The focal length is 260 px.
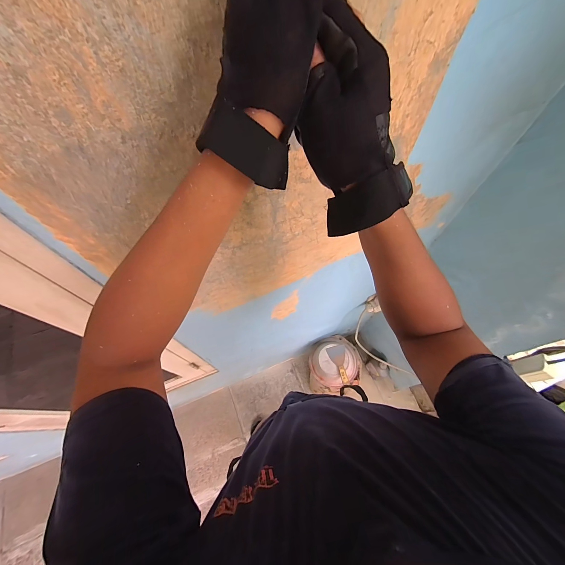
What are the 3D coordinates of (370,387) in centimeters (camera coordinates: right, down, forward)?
(52.2, 62.0, 156.8)

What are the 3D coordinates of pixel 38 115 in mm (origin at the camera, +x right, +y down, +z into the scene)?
(-211, -144, 229)

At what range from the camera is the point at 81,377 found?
0.869 feet

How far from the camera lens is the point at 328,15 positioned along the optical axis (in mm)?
174

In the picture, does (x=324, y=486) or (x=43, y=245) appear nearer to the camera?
(x=324, y=486)

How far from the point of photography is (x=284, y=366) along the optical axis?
5.411 ft

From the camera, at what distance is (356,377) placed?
1485 mm

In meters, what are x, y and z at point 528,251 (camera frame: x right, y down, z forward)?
(0.565, -0.071, 0.609)

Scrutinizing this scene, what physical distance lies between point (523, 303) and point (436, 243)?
10.81 inches

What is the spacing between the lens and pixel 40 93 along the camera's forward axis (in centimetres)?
21.9

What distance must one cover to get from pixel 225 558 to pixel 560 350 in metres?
0.96

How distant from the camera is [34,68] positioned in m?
0.20

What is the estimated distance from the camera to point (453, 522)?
0.17 meters

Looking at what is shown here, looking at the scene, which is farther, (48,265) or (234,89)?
(48,265)

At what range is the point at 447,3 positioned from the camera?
0.28m

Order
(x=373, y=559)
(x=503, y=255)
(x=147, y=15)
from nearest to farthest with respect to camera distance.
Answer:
(x=373, y=559), (x=147, y=15), (x=503, y=255)

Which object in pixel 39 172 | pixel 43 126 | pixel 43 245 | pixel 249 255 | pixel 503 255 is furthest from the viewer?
pixel 503 255

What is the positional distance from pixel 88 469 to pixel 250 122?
0.29 m

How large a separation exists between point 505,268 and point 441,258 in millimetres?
179

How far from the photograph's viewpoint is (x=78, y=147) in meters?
0.26

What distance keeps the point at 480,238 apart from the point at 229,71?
777 millimetres

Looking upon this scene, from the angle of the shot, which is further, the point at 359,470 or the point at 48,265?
the point at 48,265

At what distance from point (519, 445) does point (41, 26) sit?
0.48 meters
